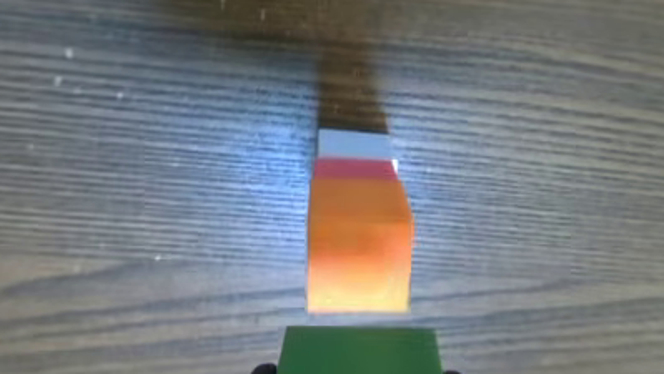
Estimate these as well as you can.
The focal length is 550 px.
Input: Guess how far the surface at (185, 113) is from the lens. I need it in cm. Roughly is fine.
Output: 20cm.
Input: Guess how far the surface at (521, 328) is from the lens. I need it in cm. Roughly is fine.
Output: 24cm.
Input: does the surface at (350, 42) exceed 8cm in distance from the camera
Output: Yes.
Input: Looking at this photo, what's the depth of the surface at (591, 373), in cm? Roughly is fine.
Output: 25cm.
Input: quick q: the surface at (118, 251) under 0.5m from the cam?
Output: Yes.
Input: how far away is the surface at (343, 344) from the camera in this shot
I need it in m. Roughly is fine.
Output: 0.09m.
